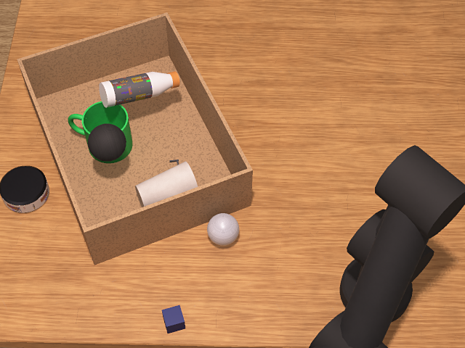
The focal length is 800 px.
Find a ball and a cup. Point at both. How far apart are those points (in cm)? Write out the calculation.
Ball: at (107, 142), depth ≈ 136.6 cm
Cup: at (166, 184), depth ≈ 140.0 cm
Offset in the image plane ≈ 12.3 cm
Depth offset = 140.0 - 136.6 = 3.4 cm
Straight-line distance = √(offset in the image plane² + depth offset²) = √(12.3² + 3.4²) = 12.8 cm
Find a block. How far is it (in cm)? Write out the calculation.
Position in the image: (174, 319)
Opposite edges: (170, 307), (177, 331)
Apparent size = √((177 - 170)² + (331 - 307)²) = 25 px
Real size ≈ 4.1 cm
Distance from the camera = focal length × real size / apparent size = 800 × 4.1 / 25 = 131.2 cm
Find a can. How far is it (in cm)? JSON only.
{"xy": [24, 188], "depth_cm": 143.1}
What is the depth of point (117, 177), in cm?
148.4
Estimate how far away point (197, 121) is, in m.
1.554
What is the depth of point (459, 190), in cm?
107.3
